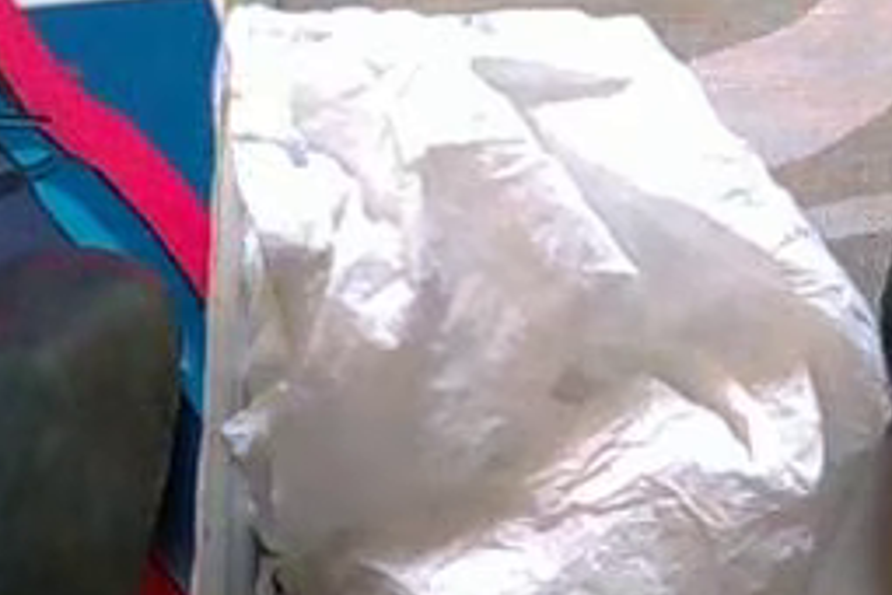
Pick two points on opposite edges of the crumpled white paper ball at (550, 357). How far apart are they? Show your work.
Real size ~ 4.5 cm
Opposite edges: (214, 352), (882, 363)
Size in pixels = sqrt((882 - 214)**2 + (363 - 352)**2) = 668 px
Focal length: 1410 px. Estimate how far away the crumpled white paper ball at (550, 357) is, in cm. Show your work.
Distance = focal length * real size / size in pixels = 1410 * 4.5 / 668 = 9.5 cm
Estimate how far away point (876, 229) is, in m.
0.109
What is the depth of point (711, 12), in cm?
11.4
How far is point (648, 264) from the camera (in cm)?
9.1
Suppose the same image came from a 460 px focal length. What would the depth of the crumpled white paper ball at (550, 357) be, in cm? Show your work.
Distance = focal length * real size / size in pixels = 460 * 4.5 / 668 = 3.1 cm
